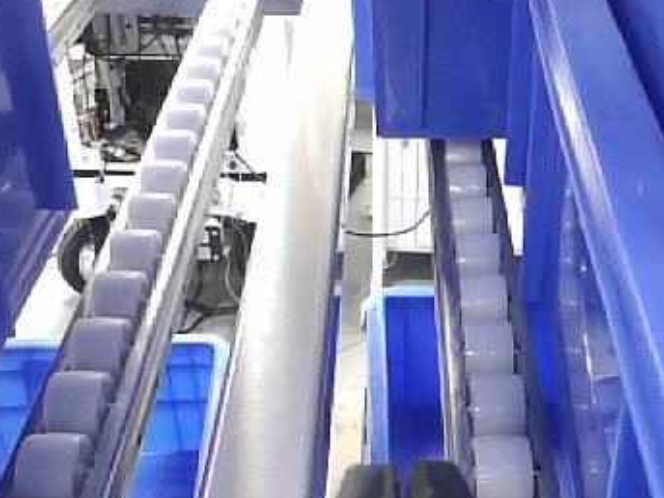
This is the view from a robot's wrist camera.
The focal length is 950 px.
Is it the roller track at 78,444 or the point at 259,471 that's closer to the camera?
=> The point at 259,471
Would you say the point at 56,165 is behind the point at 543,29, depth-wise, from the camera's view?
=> Yes
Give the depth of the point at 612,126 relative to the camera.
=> 21.6 cm
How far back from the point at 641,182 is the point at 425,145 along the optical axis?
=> 38.7 cm
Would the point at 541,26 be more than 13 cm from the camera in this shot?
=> Yes
